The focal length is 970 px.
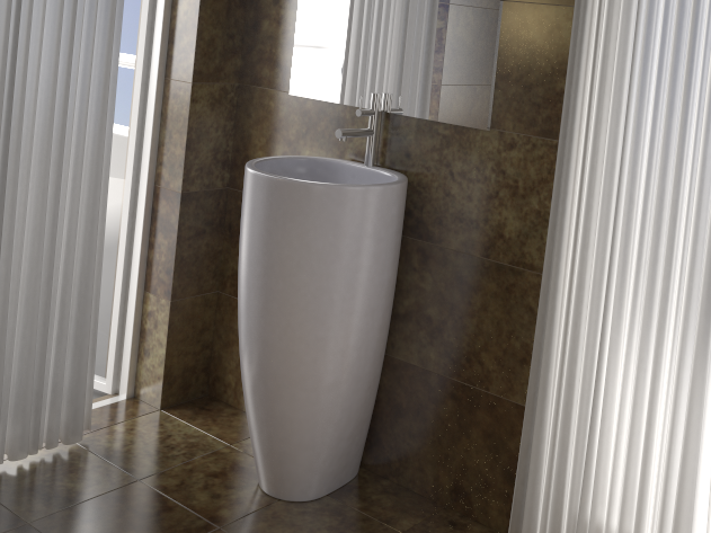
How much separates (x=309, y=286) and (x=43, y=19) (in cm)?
103

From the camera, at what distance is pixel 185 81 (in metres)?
3.16

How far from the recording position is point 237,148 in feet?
10.9

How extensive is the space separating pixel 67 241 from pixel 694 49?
1817 millimetres

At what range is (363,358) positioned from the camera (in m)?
2.78

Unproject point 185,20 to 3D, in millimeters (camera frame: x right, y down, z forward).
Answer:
(-560, -790, 3131)

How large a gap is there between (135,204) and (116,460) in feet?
2.63

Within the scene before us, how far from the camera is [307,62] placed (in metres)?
3.07

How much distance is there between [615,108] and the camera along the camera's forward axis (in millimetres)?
2363

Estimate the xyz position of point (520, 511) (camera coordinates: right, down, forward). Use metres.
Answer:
(0.43, 0.62, 2.72)

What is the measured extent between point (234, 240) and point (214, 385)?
507 mm

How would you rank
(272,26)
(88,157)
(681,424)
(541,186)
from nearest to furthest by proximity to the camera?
(681,424) → (541,186) → (88,157) → (272,26)

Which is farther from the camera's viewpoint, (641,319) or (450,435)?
(450,435)

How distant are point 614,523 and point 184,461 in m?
1.25

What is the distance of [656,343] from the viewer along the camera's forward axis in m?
2.41

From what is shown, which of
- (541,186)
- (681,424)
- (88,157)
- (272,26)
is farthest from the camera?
(272,26)

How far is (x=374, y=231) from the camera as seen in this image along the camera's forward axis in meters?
2.65

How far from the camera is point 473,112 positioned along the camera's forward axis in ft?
8.80

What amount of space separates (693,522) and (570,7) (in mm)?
1276

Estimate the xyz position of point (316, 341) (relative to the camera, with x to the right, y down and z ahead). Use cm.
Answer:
(-10, 19, 269)

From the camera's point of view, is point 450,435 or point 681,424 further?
point 450,435

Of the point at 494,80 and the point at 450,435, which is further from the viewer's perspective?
the point at 450,435

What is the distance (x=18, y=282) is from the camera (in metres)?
2.83
